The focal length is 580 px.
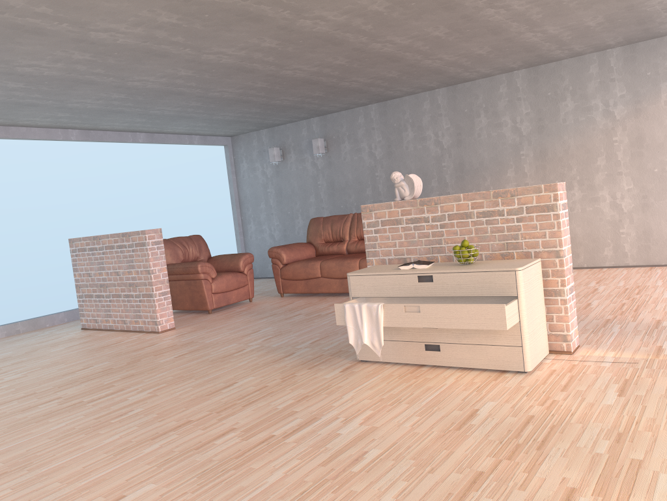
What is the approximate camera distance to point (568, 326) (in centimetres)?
355

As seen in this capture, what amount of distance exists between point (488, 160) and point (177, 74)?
402cm

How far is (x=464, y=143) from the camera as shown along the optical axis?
757cm

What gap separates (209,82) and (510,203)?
11.7ft

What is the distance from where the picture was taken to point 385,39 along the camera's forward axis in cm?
506

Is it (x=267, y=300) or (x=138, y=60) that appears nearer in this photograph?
(x=138, y=60)

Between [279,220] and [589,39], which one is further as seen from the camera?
[279,220]

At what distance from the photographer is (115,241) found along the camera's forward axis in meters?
6.09

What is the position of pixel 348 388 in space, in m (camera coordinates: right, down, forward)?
(0.09, 0.81, 3.40)

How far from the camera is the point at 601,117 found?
21.7ft

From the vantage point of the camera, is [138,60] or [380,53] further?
[380,53]

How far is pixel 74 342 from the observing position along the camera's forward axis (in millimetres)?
5930

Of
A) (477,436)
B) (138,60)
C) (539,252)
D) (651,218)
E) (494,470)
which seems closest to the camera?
(494,470)

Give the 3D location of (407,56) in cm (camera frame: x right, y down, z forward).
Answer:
(74, -193, 575)

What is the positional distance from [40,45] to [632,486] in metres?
4.50

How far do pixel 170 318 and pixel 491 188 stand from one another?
168 inches

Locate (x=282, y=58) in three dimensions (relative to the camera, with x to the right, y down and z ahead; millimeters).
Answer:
(-468, -1757, 5290)

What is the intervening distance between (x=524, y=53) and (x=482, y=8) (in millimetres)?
1900

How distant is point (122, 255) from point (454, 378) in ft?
13.3

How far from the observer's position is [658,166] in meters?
6.34

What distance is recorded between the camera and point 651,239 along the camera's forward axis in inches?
255

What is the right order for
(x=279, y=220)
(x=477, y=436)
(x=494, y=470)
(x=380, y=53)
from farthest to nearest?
(x=279, y=220) > (x=380, y=53) > (x=477, y=436) > (x=494, y=470)

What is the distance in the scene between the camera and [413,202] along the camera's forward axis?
4045 millimetres
